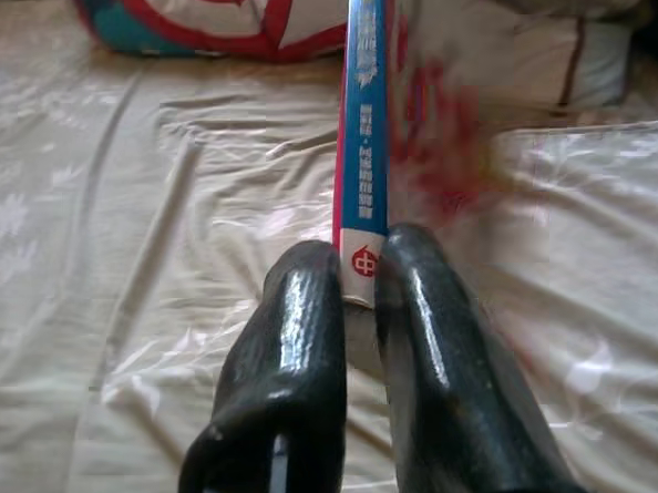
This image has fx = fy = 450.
Q1. Estimate how far from the lens point column 559, row 113 is. Tell me briefly.
A1. Somewhere near 68.2 centimeters.

Q2. Work out how far point column 559, row 113 is from point column 324, row 279. Tell me briefly.
A2. Around 73.9 centimeters.

Q3. Compute the depth of point column 100, row 209 in camera coordinates. Tell me briefly.
A3. Estimated at 63.3 centimeters.

